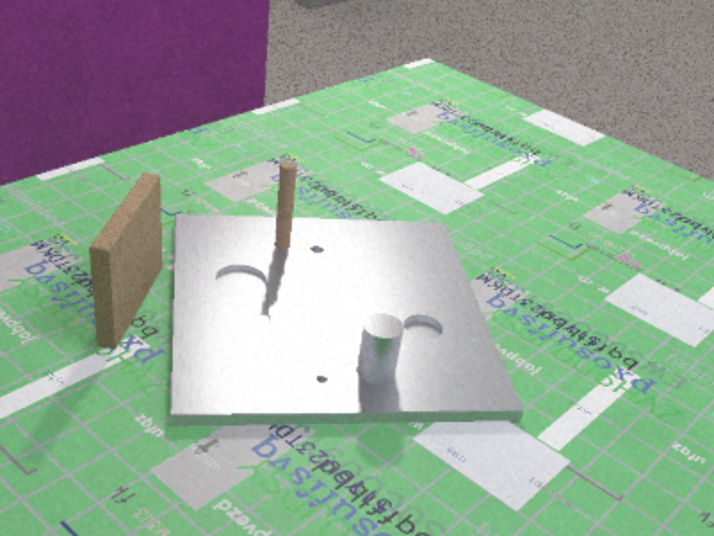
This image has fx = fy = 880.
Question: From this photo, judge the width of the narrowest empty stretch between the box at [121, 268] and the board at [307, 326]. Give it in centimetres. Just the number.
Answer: 0.7

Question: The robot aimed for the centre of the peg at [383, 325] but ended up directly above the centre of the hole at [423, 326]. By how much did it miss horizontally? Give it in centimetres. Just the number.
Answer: 5.7

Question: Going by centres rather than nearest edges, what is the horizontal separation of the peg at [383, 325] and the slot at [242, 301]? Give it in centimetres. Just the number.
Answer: 9.9

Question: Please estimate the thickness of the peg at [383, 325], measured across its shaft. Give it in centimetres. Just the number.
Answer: 2.3

